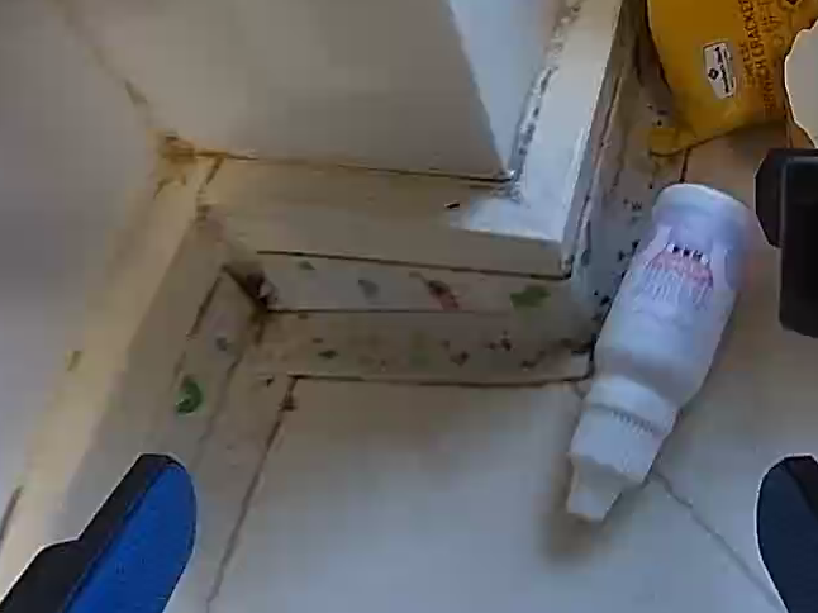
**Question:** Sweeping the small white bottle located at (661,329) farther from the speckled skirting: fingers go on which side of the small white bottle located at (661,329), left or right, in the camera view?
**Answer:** Left.

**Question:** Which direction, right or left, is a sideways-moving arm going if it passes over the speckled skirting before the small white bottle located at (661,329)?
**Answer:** Right.

